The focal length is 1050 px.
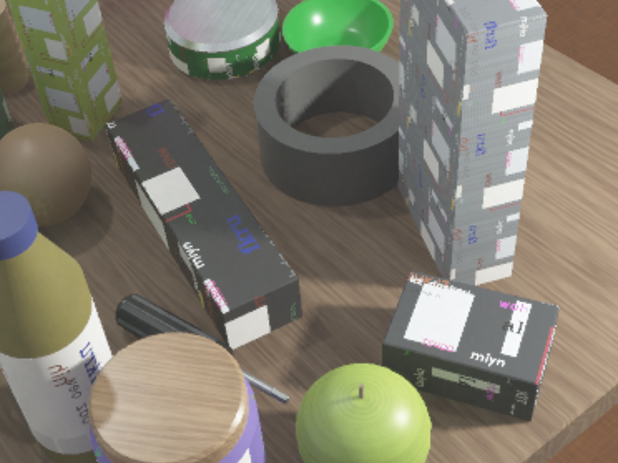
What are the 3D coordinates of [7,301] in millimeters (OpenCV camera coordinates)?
(-137, 32, 468)

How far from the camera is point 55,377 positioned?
50.4 centimetres

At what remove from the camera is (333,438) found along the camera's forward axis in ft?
1.679

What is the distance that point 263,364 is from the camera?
23.96 inches

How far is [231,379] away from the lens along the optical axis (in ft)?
1.592

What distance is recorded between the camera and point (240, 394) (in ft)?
1.574

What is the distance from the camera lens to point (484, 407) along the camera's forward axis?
0.581 metres

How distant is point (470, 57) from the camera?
503 mm

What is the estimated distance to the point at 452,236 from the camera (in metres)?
0.599

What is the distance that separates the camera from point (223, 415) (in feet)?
1.550
